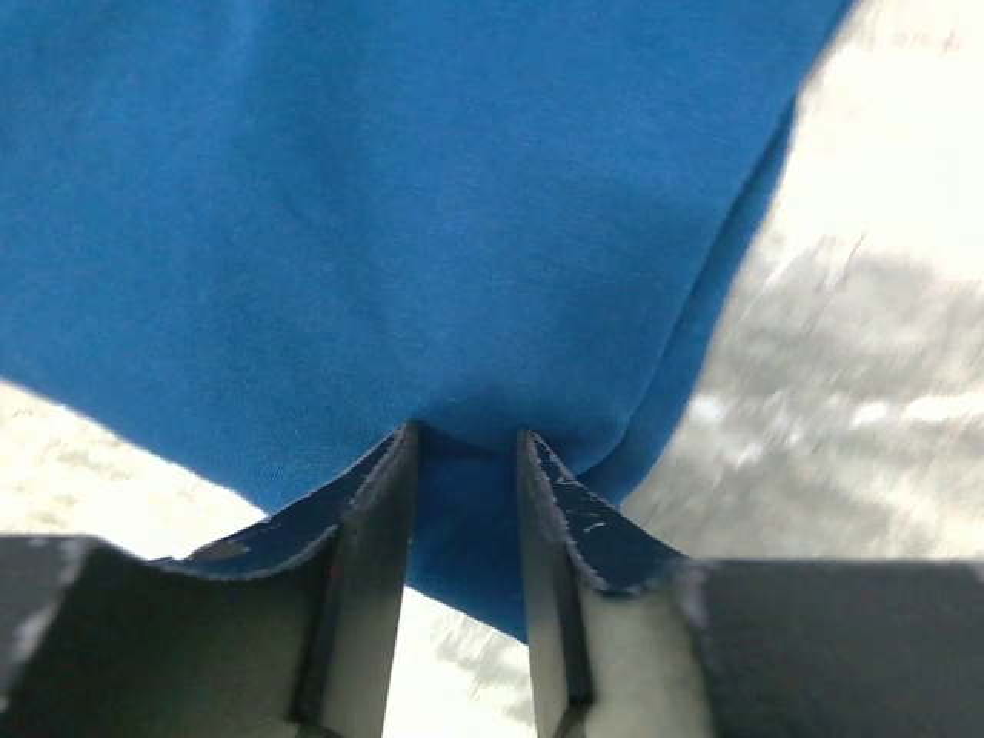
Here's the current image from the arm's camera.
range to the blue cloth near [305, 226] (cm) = 14.4
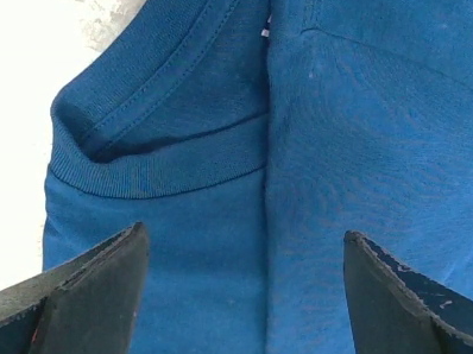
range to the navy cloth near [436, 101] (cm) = 19.9
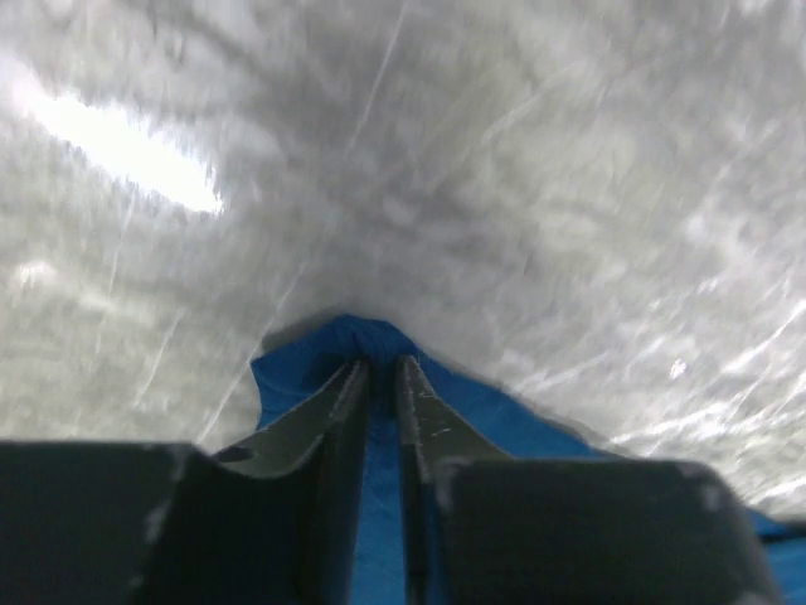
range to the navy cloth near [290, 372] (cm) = 14.9
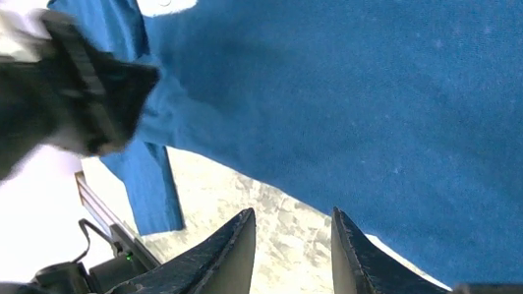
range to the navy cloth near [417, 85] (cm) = 16.8
